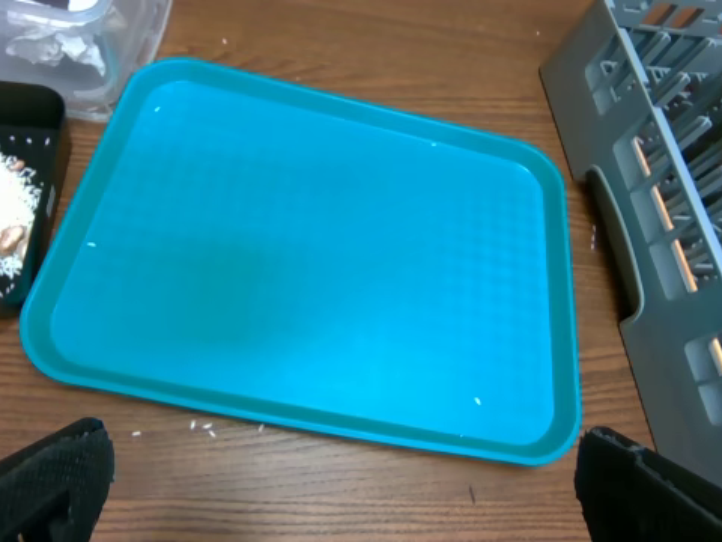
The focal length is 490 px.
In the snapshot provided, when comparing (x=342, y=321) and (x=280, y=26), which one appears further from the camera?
(x=280, y=26)

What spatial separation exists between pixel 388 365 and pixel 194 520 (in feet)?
0.555

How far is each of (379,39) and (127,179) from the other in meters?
0.308

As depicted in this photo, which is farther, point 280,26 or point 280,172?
point 280,26

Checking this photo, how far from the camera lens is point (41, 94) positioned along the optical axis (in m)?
0.367

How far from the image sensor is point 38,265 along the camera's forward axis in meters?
0.344

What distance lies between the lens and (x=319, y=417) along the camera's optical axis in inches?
13.63

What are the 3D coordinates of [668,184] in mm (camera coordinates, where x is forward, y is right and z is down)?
(405, 252, -71)

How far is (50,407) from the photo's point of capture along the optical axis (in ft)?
1.028

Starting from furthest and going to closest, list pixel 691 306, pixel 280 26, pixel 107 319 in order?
pixel 280 26 > pixel 691 306 > pixel 107 319

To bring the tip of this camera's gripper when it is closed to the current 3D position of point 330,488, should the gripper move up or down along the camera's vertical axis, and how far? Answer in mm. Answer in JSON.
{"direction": "down", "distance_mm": 114}

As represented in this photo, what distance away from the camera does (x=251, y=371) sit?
0.350 m

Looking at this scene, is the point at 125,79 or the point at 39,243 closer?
the point at 39,243

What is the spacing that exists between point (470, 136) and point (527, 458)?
29.5cm

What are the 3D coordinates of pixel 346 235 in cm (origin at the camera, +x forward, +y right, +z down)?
(41.6, -1.2, -3.0)

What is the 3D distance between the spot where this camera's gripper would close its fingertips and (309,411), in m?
0.262

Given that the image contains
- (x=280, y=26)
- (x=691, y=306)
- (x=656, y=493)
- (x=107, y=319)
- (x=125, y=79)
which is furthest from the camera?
(x=280, y=26)

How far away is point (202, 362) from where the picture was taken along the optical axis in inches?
13.57

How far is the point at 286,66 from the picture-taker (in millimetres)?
483

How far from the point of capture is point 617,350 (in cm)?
43.0

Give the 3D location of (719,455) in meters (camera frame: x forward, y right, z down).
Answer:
(0.350, 0.254, 0.131)

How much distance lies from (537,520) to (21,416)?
0.361 meters

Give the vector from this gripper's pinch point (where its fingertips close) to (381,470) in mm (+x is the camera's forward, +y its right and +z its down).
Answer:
(248, 18, 106)

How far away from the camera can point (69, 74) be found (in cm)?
40.2

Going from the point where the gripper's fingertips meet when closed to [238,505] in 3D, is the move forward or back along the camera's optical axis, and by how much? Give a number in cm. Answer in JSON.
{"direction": "forward", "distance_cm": 21.9}

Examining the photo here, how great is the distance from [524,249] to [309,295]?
0.674 ft

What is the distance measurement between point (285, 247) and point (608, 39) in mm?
363
